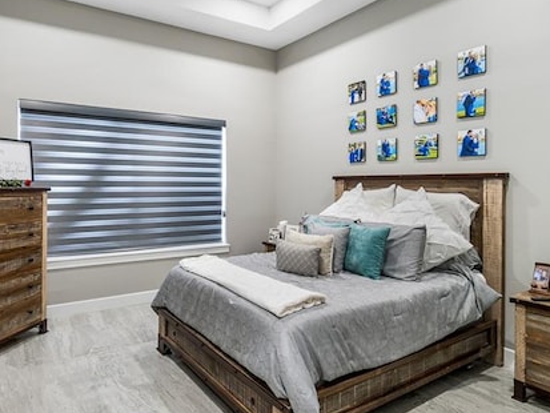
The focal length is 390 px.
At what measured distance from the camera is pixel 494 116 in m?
3.18

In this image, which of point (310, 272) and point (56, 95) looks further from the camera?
point (56, 95)

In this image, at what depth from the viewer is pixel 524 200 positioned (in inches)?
120

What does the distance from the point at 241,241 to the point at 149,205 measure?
1328 millimetres

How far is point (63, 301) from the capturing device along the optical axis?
380 centimetres

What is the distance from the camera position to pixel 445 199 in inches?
130

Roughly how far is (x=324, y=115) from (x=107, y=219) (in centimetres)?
271

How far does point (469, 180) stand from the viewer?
3296 mm

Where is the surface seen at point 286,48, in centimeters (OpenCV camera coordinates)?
(14, -211, 509)

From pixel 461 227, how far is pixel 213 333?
6.76 ft

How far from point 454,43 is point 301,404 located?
306 centimetres

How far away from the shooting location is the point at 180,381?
2.70 metres

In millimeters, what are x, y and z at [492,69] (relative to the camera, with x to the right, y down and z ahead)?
(1669, -1073, 3161)

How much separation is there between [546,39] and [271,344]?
2816 millimetres

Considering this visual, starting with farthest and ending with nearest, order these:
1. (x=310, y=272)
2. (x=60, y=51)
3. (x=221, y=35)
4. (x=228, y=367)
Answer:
(x=221, y=35) > (x=60, y=51) > (x=310, y=272) > (x=228, y=367)

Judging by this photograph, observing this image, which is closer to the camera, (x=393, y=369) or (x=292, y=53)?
(x=393, y=369)

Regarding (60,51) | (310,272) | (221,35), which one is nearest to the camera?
(310,272)

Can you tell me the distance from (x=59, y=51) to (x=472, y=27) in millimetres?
3764

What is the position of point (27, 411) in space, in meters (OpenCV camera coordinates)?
(-1.48, 1.21, 2.26)

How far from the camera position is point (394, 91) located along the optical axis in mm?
3809

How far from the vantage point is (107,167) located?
4022mm

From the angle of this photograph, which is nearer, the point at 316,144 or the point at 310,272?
the point at 310,272

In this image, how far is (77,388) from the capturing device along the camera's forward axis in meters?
2.54
